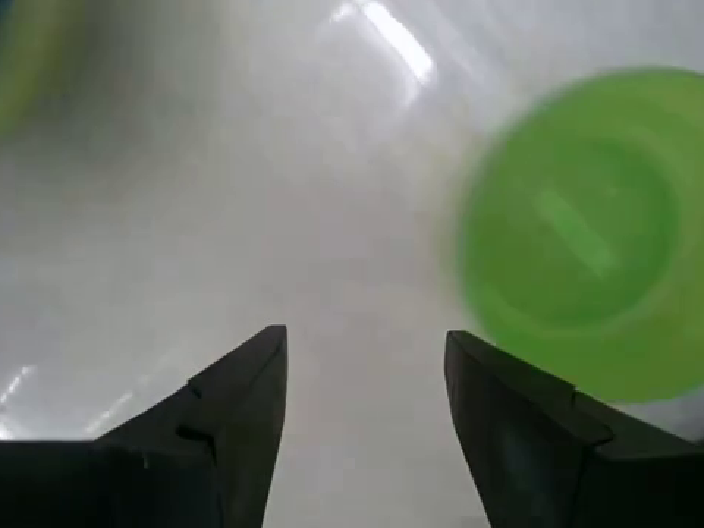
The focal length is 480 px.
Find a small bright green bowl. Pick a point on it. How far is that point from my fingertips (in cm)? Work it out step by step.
Where the fingertips would meet: at (367, 347), depth ≈ 10.9 cm
Small bright green bowl: at (606, 233), depth ≈ 19.9 cm
Ahead = object depth − fingertip depth = 19.9 − 10.9 = 9.0 cm
Right of the fingertips ≈ 10.9 cm
Down from the fingertips ≈ -3.2 cm
Distance = √(ahead² + right² + down²) = √(9.0² + 10.9² + (-3.2)²) = 14.5 cm
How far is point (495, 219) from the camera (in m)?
0.20
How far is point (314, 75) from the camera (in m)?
0.21
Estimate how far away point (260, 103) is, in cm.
21.1
